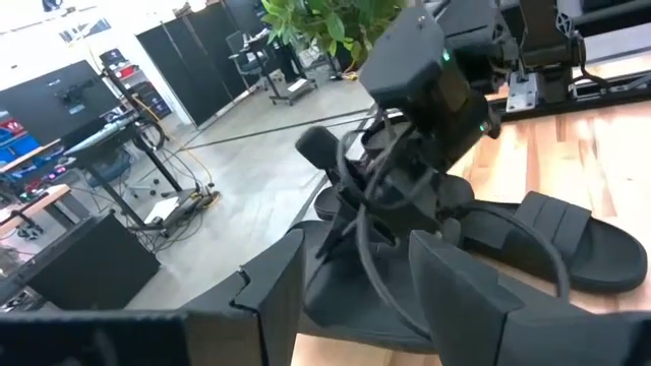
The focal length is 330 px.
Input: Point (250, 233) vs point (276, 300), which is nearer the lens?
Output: Point (276, 300) is nearer.
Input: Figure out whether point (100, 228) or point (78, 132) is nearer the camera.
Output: Point (100, 228) sits closer.
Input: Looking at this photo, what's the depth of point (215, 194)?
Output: About 10.6 ft from the camera.
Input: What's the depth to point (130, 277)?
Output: It's about 7.6 ft away.
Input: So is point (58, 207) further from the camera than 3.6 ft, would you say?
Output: Yes.
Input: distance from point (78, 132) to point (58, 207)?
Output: They're about 2.0 ft apart.
